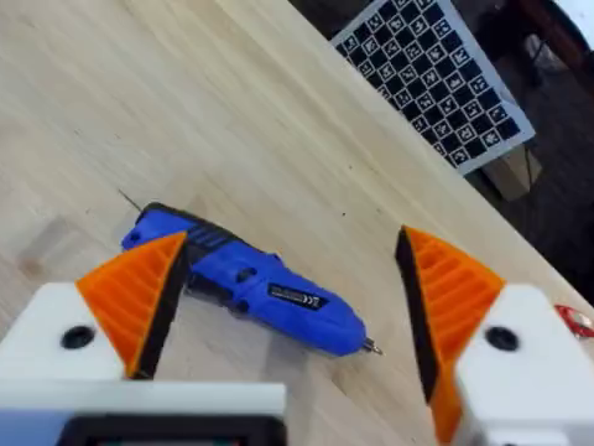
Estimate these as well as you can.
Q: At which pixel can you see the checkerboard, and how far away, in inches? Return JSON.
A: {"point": [433, 74], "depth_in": 56}
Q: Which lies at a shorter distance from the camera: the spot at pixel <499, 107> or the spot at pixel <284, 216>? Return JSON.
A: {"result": "spot at pixel <284, 216>"}
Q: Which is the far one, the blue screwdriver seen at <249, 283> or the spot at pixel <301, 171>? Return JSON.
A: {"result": "spot at pixel <301, 171>"}
